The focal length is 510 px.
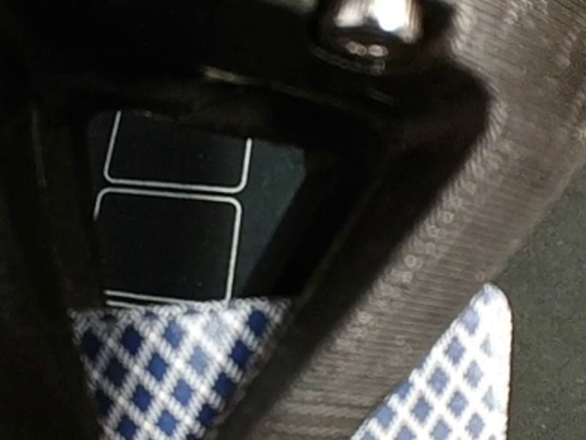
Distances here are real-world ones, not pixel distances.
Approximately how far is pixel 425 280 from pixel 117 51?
0.032 metres

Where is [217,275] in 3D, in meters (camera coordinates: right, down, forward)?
(-0.022, 0.016, 0.146)

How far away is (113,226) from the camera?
0.150 m

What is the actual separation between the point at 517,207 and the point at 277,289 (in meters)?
0.032

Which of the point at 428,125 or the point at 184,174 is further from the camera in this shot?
the point at 184,174

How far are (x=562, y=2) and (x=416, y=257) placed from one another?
24 mm

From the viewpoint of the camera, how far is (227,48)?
38 mm

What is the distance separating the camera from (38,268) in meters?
0.036

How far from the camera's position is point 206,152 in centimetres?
15.7

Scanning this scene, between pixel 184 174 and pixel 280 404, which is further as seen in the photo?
pixel 184 174

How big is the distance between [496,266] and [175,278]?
119 mm

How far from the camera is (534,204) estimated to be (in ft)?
0.125

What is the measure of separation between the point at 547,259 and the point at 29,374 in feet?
0.512

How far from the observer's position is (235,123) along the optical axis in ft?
0.205

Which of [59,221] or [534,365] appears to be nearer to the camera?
[59,221]

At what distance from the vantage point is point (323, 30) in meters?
0.033

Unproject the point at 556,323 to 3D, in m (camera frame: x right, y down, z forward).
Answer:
(0.085, 0.032, 0.146)

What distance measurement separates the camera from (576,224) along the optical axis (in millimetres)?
155

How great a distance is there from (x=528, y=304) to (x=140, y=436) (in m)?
0.136

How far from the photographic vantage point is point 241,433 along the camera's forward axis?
4.2cm

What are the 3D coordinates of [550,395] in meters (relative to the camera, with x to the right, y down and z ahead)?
(0.082, 0.054, 0.139)
